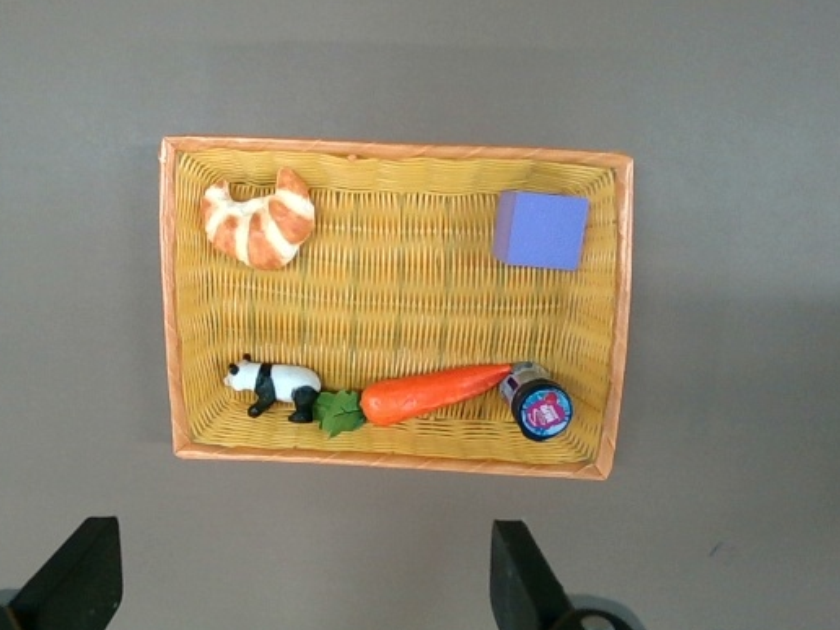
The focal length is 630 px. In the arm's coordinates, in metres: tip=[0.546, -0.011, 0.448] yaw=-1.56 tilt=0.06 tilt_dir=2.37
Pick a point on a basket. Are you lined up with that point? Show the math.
Basket: at (396, 288)
Going straight down, the gripper lands at: (353, 324)
Gap right in the image: about 0.041 m
Gap up in the image: about 0.034 m
Image right, in the arm's axes = (cos(yaw), sin(yaw)) = (cos(-1.56), sin(-1.56)) = (0.011, -1.000)
Image up, in the arm's axes = (-sin(yaw), cos(yaw)) = (1.000, 0.011)
Move = gap right * image right + gap up * image up = 0.041 * (0.011, -1.000) + 0.034 * (1.000, 0.011) = (0.034, -0.041) m
New position = tip + move = (0.546, -0.011) + (0.034, -0.041) = (0.580, -0.052) m
Distance to move = sqrt(0.034^2 + (-0.041)^2) = 0.053 m
Lined up (within 0.02 m)? 0.053 >= 0.02, so no
